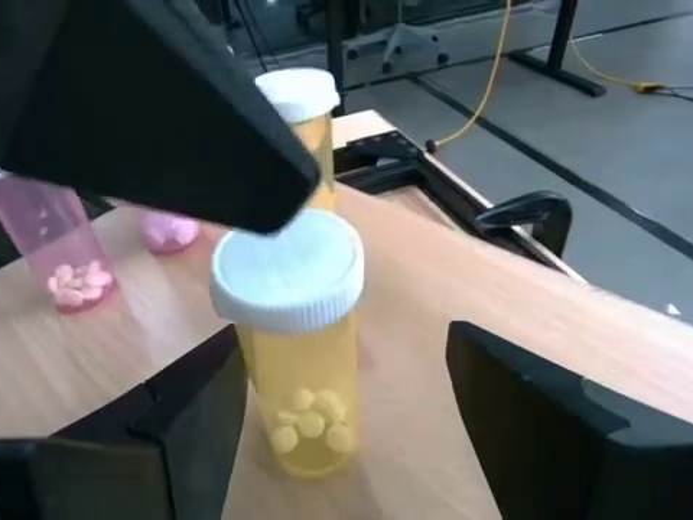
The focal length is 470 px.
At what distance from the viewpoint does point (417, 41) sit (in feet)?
10.575

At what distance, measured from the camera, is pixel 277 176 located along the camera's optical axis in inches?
2.44

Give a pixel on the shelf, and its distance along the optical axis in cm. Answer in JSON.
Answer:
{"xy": [419, 390], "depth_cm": 12.7}

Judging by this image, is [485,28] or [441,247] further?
[485,28]

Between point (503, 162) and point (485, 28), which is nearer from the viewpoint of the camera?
point (503, 162)

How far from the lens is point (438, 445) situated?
116mm

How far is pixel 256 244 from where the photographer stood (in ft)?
0.274

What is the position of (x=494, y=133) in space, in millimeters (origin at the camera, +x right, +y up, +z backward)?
(711, 612, -2321)

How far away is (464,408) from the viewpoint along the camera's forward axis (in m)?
0.099

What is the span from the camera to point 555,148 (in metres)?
2.207

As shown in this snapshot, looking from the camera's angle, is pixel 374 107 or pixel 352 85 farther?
pixel 352 85

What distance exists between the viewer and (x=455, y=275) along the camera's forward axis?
0.527 feet

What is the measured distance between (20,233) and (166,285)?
0.048 meters

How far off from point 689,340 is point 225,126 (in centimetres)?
14.1

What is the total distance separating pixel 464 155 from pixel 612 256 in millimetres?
795

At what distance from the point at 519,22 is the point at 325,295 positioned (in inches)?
158.57

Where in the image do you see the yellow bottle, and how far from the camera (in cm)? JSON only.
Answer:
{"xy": [289, 354], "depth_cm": 8.6}

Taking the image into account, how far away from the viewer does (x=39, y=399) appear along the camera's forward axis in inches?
5.04

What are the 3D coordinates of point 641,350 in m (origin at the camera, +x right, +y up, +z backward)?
(0.081, -0.025, -0.135)
